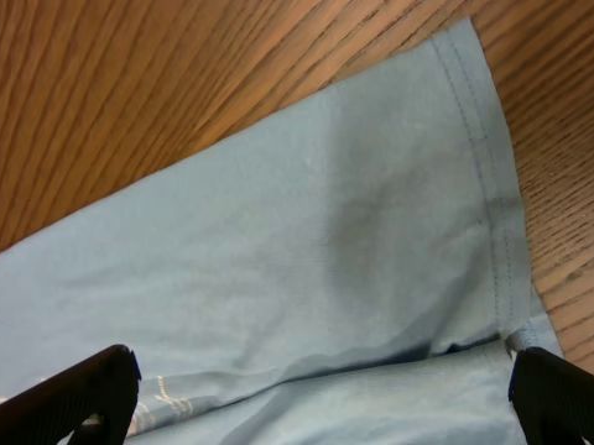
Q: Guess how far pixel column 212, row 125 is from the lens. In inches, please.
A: Around 8.1 in.
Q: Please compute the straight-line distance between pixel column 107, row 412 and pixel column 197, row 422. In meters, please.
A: roughly 0.250 m
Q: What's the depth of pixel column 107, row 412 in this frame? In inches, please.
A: That's 3.4 in.
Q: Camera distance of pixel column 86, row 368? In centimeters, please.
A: It's 8.0 cm away.
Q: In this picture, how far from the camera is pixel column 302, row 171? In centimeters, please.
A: That's 19.9 cm.
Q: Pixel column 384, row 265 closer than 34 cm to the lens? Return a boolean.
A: True
